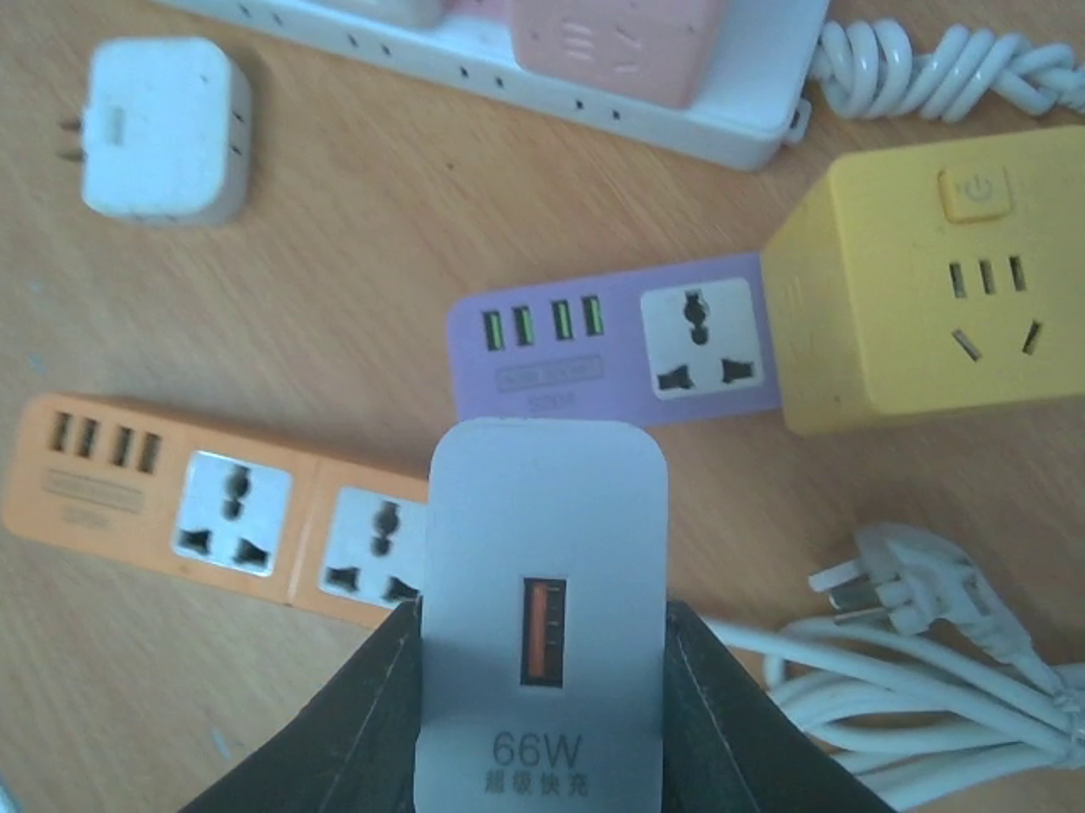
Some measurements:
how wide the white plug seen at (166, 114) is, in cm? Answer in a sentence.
A gripper closing on the white plug seen at (166, 114) needs an opening of about 5.9 centimeters.

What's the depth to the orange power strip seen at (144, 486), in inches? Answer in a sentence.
The orange power strip seen at (144, 486) sits 8.3 inches from the camera.

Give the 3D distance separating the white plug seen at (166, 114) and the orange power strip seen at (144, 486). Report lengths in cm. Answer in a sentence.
As the crow flies, the white plug seen at (166, 114) to the orange power strip seen at (144, 486) is 13.2 centimeters.

